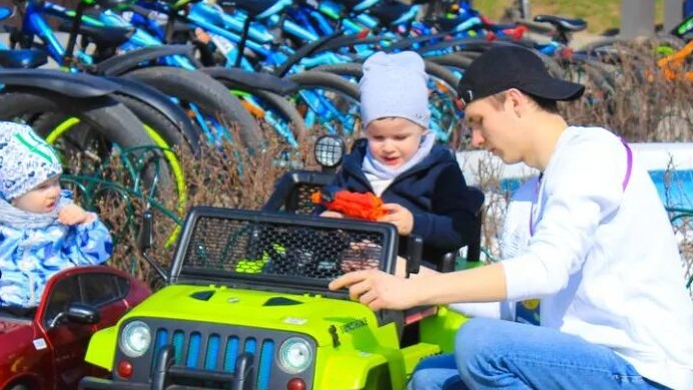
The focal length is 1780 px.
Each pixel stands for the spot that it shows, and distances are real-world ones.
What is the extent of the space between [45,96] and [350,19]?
4.22m

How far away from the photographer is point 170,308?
484 centimetres

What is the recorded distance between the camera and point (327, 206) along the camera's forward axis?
5.48m

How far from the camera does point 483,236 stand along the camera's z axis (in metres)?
6.88

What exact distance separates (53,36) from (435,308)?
4.36 meters

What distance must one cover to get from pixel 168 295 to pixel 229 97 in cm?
333

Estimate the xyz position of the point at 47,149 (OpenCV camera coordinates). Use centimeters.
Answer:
(-100, -15, 590)

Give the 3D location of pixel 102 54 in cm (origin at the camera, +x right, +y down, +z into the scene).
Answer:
(-131, -76, 950)

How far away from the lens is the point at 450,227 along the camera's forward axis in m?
5.44

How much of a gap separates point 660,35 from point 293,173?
9580 millimetres

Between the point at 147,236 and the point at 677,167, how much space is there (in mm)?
2893

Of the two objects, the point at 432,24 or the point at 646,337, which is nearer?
the point at 646,337

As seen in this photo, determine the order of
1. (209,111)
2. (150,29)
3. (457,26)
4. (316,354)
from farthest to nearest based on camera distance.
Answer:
(457,26) > (150,29) > (209,111) > (316,354)

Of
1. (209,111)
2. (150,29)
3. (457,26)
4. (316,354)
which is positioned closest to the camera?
(316,354)

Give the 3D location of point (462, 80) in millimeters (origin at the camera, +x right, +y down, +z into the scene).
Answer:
(324, -320, 4962)

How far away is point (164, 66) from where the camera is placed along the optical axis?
8.74m

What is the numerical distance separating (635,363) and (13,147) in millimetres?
2206

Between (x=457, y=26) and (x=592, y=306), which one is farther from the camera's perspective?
(x=457, y=26)

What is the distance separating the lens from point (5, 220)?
5.86 meters

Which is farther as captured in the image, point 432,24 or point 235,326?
point 432,24

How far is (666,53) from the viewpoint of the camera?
12.9 meters

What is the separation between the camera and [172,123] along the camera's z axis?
7824 millimetres

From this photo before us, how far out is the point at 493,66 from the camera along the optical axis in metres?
4.88
